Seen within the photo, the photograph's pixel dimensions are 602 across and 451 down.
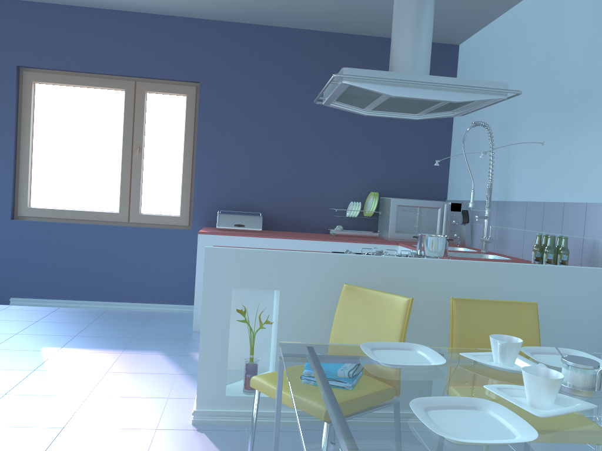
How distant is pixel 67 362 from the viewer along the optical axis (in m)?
3.05

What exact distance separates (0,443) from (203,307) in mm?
939

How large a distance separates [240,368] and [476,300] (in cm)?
130

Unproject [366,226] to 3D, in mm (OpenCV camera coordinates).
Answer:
(582, 8, 4632)

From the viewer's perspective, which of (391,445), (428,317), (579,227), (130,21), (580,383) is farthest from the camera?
(130,21)

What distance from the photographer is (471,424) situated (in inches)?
42.4

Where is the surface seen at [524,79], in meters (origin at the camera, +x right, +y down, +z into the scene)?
(1.49, -0.98, 3.49)

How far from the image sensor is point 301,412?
1.10 metres

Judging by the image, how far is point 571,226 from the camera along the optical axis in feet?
9.42

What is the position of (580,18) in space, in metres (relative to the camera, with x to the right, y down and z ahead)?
(1.57, -1.16, 2.93)

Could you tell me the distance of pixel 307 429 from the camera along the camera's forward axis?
1.02 metres

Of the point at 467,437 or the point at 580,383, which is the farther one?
the point at 580,383

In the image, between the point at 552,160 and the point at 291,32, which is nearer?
the point at 552,160

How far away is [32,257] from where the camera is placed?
14.3ft

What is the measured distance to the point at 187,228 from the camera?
4.53m

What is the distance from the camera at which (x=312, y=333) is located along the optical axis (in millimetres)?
2387

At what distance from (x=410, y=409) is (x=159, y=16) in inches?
161

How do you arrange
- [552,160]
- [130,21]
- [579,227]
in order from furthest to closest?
[130,21], [552,160], [579,227]

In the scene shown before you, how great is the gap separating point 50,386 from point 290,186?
8.23 feet

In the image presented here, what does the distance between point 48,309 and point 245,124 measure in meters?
2.25

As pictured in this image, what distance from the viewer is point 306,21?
14.0 feet

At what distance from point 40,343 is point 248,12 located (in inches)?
114

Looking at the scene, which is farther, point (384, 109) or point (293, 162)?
point (293, 162)
